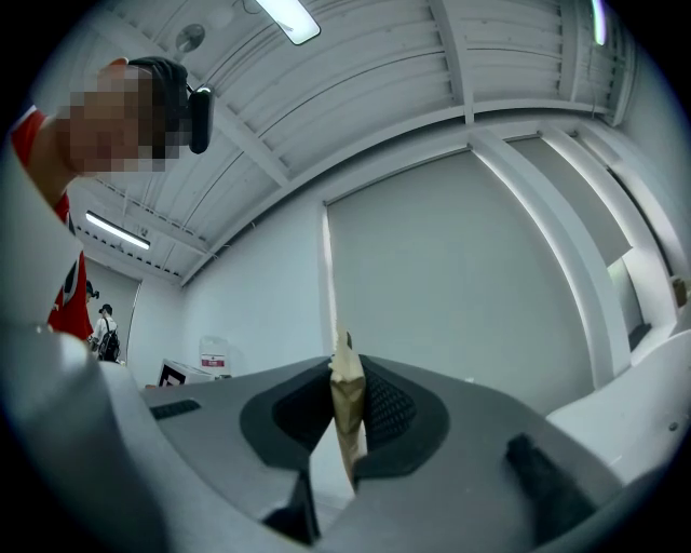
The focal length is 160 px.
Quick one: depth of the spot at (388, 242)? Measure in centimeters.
115.8 cm
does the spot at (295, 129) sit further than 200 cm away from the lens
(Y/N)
N
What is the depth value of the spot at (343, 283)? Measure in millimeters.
1199 mm
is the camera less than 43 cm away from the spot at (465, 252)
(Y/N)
N
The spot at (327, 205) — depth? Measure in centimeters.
159.7 cm
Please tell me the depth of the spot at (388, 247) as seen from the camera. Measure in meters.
1.143 m
